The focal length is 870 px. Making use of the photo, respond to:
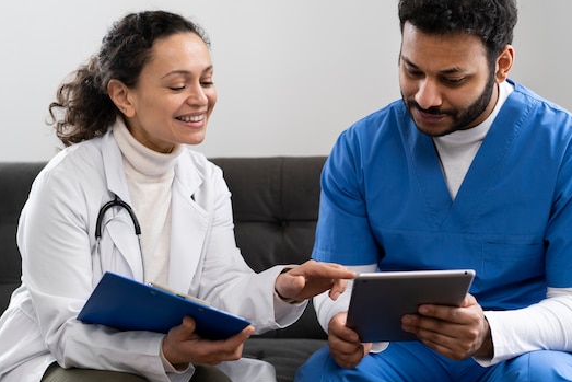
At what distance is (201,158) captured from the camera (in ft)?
6.90

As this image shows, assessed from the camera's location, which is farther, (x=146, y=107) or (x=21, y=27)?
(x=21, y=27)

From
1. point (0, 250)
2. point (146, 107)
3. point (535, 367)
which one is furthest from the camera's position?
point (0, 250)

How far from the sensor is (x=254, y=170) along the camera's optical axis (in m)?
2.42

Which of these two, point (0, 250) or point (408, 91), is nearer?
point (408, 91)

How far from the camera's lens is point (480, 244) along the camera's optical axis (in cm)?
179

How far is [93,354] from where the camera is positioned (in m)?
1.65

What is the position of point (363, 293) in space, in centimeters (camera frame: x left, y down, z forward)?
(-13, 17, 147)

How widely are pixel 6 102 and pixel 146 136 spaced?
1.05 metres

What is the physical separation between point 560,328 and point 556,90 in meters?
1.27

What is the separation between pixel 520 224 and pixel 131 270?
810 mm

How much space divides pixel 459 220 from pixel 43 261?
85 centimetres

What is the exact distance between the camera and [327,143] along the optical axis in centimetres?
276

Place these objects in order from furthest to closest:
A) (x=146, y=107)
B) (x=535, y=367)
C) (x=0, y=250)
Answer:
(x=0, y=250) > (x=146, y=107) > (x=535, y=367)

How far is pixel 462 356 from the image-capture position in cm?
160

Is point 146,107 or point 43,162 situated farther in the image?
point 43,162

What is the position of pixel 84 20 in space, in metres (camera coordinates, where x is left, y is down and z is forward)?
(0.63, -0.53, 2.74)

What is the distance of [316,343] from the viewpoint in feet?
7.48

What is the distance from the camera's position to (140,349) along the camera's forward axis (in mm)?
1634

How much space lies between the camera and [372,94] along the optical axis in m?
2.72

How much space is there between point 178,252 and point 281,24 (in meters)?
1.06

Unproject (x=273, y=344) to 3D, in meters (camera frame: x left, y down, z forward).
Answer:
(0.03, 0.40, 2.26)

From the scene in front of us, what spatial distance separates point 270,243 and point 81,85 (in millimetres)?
692
